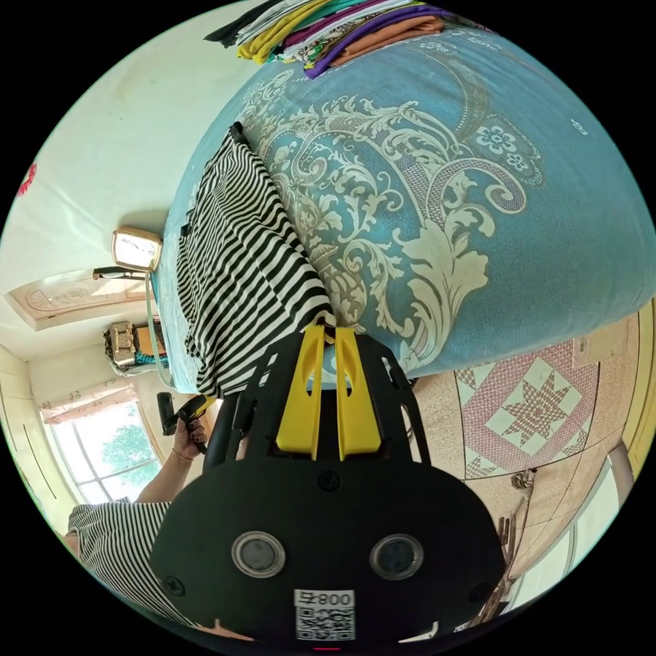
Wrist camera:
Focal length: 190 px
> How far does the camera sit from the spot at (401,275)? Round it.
0.13 metres
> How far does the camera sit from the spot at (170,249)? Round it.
0.64 metres
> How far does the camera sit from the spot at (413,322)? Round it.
0.13 metres
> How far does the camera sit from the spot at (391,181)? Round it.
0.13 metres
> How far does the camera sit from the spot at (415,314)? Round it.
0.13 metres
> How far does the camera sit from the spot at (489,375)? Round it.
0.46 metres
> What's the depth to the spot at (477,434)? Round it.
0.49 metres
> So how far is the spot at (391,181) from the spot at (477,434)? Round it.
0.77 metres
